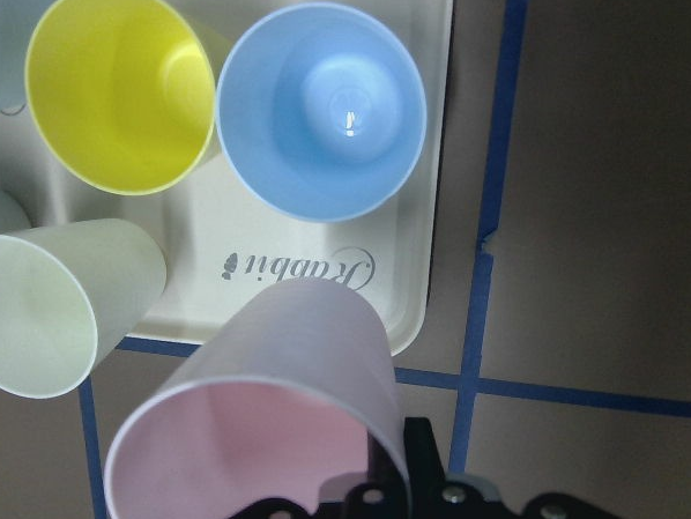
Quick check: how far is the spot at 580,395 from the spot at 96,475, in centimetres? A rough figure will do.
Roughly 32 centimetres
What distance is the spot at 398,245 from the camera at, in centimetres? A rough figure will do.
Roughly 29 centimetres
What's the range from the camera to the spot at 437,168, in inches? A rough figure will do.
Roughly 10 inches
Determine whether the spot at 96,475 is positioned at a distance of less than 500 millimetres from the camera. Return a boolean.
True
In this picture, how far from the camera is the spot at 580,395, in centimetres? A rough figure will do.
Roughly 30 centimetres
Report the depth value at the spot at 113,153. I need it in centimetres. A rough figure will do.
Roughly 23 centimetres
